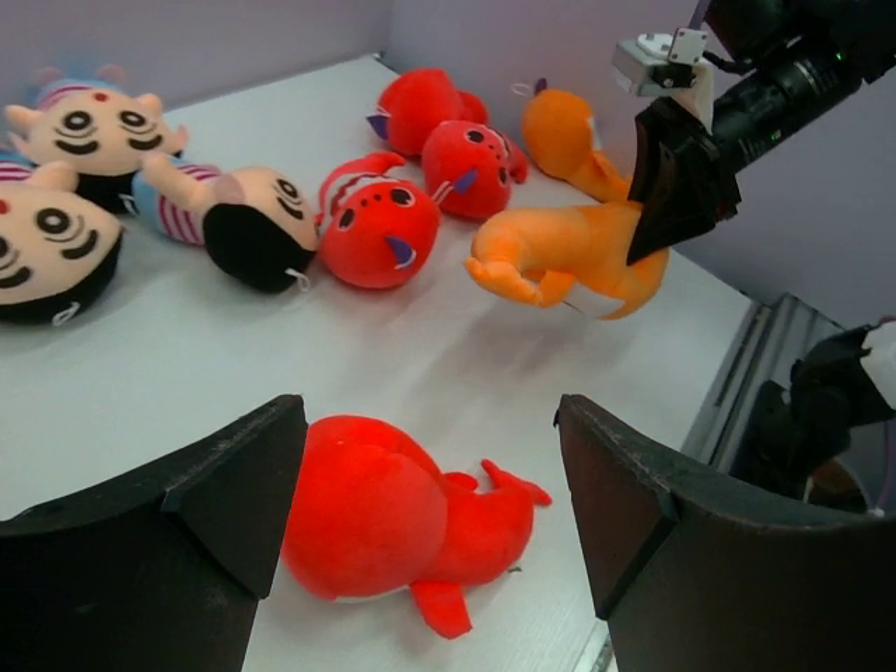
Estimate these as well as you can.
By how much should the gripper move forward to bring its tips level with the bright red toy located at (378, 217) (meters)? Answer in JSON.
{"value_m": 0.311}
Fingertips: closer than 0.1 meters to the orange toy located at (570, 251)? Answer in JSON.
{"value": false}
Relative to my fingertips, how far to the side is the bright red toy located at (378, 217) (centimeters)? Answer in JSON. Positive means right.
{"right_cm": -5.8}
